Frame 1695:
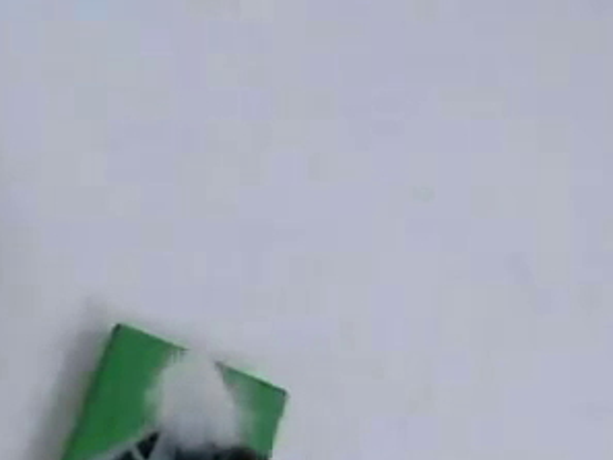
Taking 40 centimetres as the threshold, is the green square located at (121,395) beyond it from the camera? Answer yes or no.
no
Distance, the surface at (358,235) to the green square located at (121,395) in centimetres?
6.6 centimetres or so.
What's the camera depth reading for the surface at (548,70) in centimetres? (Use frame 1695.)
Roughly 23.6 centimetres from the viewpoint.
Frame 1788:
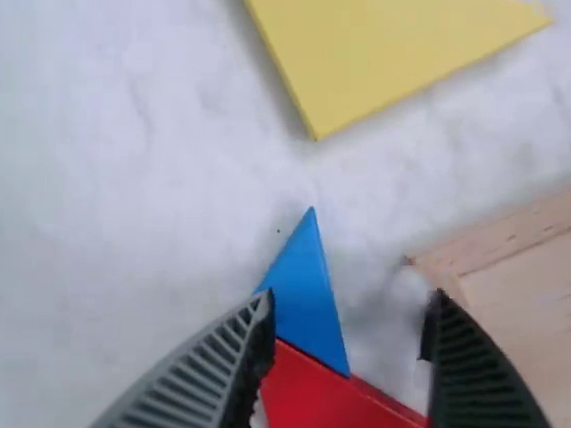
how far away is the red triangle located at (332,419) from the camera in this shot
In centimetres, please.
It's about 12.8 centimetres away.
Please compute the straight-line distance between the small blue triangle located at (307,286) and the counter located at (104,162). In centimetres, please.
Straight line: 6.5 centimetres.
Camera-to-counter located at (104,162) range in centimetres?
Approximately 13.1 centimetres.
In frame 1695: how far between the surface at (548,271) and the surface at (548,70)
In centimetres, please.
Roughly 5.1 centimetres.
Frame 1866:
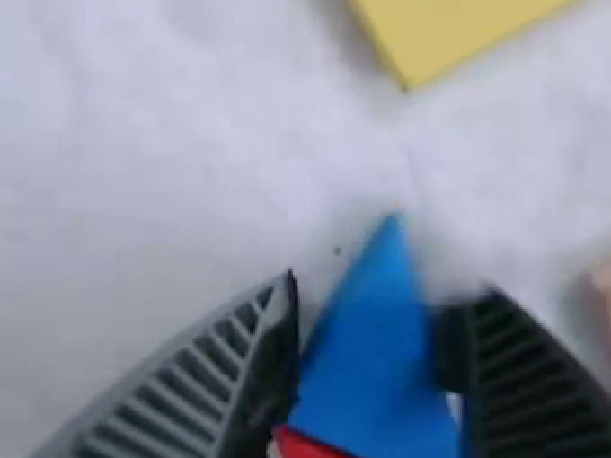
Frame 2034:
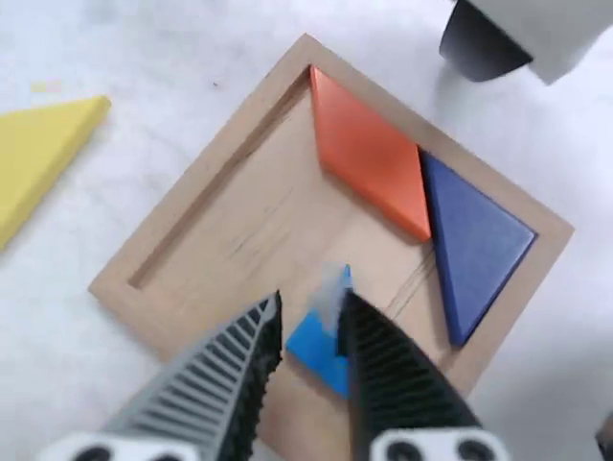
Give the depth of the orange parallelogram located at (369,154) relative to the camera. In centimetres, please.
Close to 15.6 centimetres.
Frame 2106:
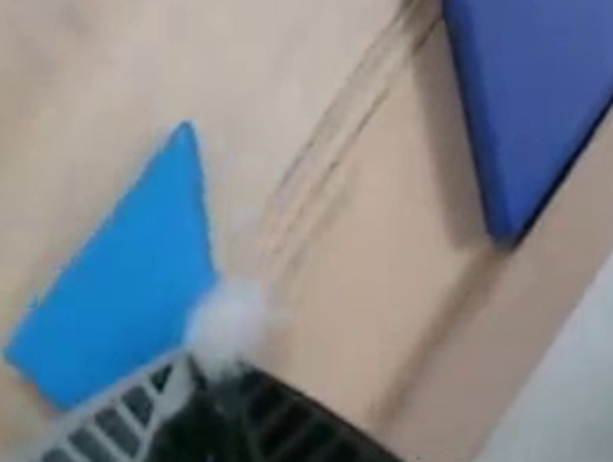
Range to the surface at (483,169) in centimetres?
Around 12.3 centimetres.
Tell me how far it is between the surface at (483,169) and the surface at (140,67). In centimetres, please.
~4.2 centimetres
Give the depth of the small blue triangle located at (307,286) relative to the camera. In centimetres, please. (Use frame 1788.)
I'd say 12.5 centimetres.
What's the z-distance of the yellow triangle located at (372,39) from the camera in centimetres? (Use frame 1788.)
Estimated at 11.9 centimetres.
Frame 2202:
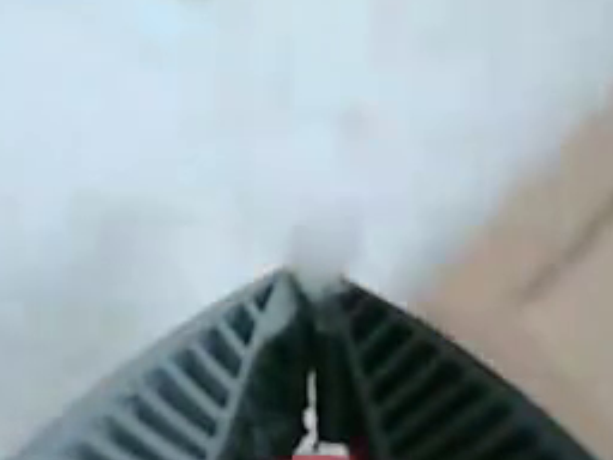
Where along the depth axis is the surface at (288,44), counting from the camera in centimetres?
Roughly 16.6 centimetres from the viewpoint.
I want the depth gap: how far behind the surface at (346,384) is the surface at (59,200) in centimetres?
Roughly 5.4 centimetres farther from the camera.
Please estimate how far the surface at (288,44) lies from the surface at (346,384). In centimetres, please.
Looks like 6.8 centimetres.
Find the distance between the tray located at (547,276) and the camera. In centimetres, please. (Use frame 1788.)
About 13.1 centimetres.
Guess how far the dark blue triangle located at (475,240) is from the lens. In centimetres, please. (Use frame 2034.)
Maybe 15.0 centimetres.
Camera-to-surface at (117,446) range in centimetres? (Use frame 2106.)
Depth: 10.8 centimetres.
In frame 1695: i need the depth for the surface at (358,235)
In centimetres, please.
About 20.5 centimetres from the camera.
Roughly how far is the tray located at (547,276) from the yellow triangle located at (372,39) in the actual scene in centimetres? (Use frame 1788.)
Just about 8.3 centimetres.
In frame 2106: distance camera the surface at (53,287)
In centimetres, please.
I'd estimate 12.7 centimetres.
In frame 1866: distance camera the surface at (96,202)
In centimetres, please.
It's about 11.8 centimetres away.
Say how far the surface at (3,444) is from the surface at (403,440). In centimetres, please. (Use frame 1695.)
Just about 8.1 centimetres.
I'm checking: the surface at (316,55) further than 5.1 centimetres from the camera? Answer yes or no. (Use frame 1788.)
yes
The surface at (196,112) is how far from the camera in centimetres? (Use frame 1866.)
Somewhere near 11.2 centimetres.
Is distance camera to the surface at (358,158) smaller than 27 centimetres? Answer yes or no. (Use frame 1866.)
yes
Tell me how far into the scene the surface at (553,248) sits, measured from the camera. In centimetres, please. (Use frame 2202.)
It's about 16.2 centimetres away.
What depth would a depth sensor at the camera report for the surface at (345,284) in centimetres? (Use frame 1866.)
About 11.8 centimetres.
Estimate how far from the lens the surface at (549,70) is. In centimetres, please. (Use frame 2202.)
About 16.2 centimetres.
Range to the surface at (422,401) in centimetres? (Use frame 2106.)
The depth is 12.9 centimetres.
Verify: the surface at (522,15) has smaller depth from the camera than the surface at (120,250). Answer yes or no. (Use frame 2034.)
yes
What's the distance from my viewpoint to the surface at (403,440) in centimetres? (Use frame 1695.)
Approximately 19.5 centimetres.
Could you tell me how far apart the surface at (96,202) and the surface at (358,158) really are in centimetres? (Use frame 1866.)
The distance is about 3.8 centimetres.
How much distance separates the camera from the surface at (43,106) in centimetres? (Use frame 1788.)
Looks like 13.0 centimetres.
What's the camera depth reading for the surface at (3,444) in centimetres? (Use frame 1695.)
16.6 centimetres, roughly.
